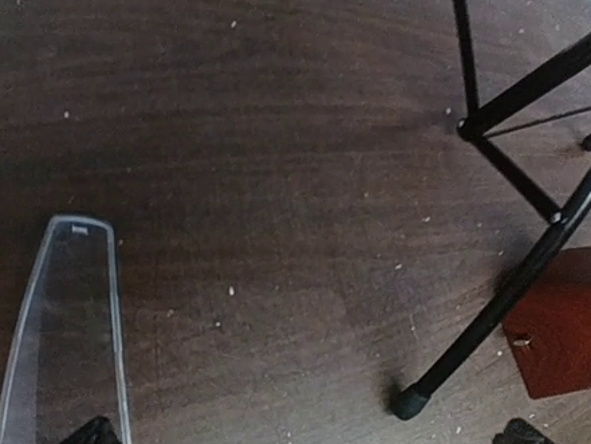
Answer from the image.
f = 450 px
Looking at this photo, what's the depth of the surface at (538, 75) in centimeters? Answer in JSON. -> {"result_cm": 27.2}
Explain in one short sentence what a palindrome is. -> A palindrome is a word or phrase that reads the same forwards and backwards.
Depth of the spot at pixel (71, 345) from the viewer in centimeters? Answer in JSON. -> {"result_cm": 22.3}
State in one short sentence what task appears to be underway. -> No clear task is visible, though the gripper may be about to reach for something on the brown surface.
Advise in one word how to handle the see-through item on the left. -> Gently
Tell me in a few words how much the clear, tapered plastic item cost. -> Can't tell from the photo.
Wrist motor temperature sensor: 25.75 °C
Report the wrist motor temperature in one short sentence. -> The wrist motor temperature is 25.75 °C.
